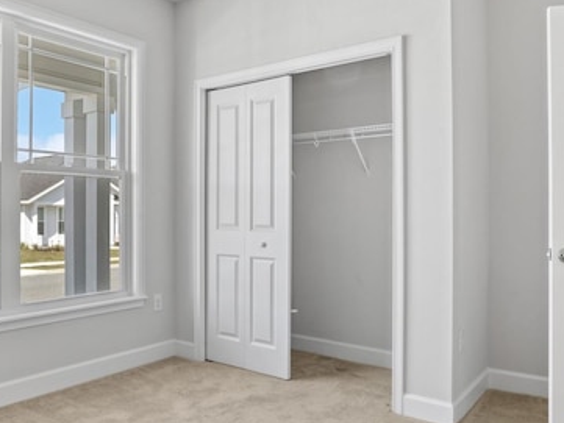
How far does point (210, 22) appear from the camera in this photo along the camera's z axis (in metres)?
4.24

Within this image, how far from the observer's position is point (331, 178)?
4.55 metres

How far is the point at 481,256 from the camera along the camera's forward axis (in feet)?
11.9

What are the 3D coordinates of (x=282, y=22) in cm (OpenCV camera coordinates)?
(0, -128, 383)

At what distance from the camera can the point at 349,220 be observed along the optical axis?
4.48 meters

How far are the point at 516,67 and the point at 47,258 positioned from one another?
10.6 ft

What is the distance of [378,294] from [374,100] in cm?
144

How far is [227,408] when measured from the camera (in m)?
3.33

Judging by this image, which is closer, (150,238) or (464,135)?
(464,135)

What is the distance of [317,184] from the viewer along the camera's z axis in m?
4.64

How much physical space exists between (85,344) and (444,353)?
226cm

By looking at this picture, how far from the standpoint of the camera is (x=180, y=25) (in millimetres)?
4426

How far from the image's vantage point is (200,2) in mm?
4293

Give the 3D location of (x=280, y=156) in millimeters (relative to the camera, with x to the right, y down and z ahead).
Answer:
(-13, -378, 3915)

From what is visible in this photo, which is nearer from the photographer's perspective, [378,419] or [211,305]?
[378,419]

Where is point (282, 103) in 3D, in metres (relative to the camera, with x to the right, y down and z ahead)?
(0.00, -0.74, 3.89)

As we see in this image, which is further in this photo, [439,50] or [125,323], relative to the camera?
[125,323]

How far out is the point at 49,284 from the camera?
3.67m

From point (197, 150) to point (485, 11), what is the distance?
2.20 metres

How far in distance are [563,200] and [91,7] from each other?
10.2 ft

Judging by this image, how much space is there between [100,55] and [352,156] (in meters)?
2.00
